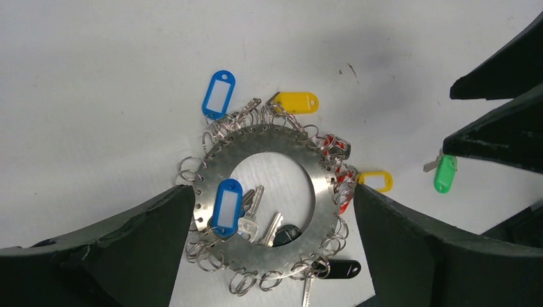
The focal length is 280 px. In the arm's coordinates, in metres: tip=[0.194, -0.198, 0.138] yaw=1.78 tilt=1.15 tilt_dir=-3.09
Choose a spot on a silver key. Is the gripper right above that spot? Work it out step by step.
Silver key: pixel (266, 242)
Going straight down, the gripper lands at: (234, 203)
Error right in the image ≈ 0.033 m
Error up in the image ≈ -0.035 m
Image right, in the arm's axes = (cos(yaw), sin(yaw)) = (cos(1.78), sin(1.78)) = (-0.208, 0.978)
Image up, in the arm's axes = (-sin(yaw), cos(yaw)) = (-0.978, -0.208)
Move = error right * image right + error up * image up = 0.033 * (-0.208, 0.978) + (-0.035) * (-0.978, -0.208) = (0.027, 0.040) m
Goal = tip + move = (0.194, -0.198) + (0.027, 0.040) = (0.221, -0.158) m
Length of the move = sqrt(0.027^2 + 0.040^2) = 0.048 m
Lined up (within 0.02 m)? 0.048 >= 0.02, so no
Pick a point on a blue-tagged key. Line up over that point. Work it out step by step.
Blue-tagged key: pixel (226, 209)
Going straight down, the gripper lands at: (234, 203)
Error right in the image ≈ -0.007 m
Error up in the image ≈ -0.006 m
Image right, in the arm's axes = (cos(yaw), sin(yaw)) = (cos(1.78), sin(1.78)) = (-0.208, 0.978)
Image up, in the arm's axes = (-sin(yaw), cos(yaw)) = (-0.978, -0.208)
Move = error right * image right + error up * image up = -0.007 * (-0.208, 0.978) + (-0.006) * (-0.978, -0.208) = (0.007, -0.006) m
Goal = tip + move = (0.194, -0.198) + (0.007, -0.006) = (0.201, -0.204) m
Length of the move = sqrt(0.007^2 + (-0.006)^2) = 0.009 m
Lined up already (within 0.02 m)? 0.009 < 0.02, so yes
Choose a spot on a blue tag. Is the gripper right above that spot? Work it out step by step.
Blue tag: pixel (223, 80)
Going straight down, the gripper lands at: (234, 203)
Error right in the image ≈ -0.017 m
Error up in the image ≈ 0.116 m
Image right, in the arm's axes = (cos(yaw), sin(yaw)) = (cos(1.78), sin(1.78)) = (-0.208, 0.978)
Image up, in the arm's axes = (-sin(yaw), cos(yaw)) = (-0.978, -0.208)
Move = error right * image right + error up * image up = -0.017 * (-0.208, 0.978) + 0.116 * (-0.978, -0.208) = (-0.110, -0.041) m
Goal = tip + move = (0.194, -0.198) + (-0.110, -0.041) = (0.084, -0.239) m
Length of the move = sqrt((-0.110)^2 + (-0.041)^2) = 0.117 m
Lined up (within 0.02 m)? 0.117 >= 0.02, so no
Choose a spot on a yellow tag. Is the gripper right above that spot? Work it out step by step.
Yellow tag: pixel (298, 102)
Going straight down, the gripper lands at: (234, 203)
Error right in the image ≈ 0.059 m
Error up in the image ≈ 0.102 m
Image right, in the arm's axes = (cos(yaw), sin(yaw)) = (cos(1.78), sin(1.78)) = (-0.208, 0.978)
Image up, in the arm's axes = (-sin(yaw), cos(yaw)) = (-0.978, -0.208)
Move = error right * image right + error up * image up = 0.059 * (-0.208, 0.978) + 0.102 * (-0.978, -0.208) = (-0.112, 0.036) m
Goal = tip + move = (0.194, -0.198) + (-0.112, 0.036) = (0.082, -0.162) m
Length of the move = sqrt((-0.112)^2 + 0.036^2) = 0.118 m
Lined up (within 0.02 m)? 0.118 >= 0.02, so no
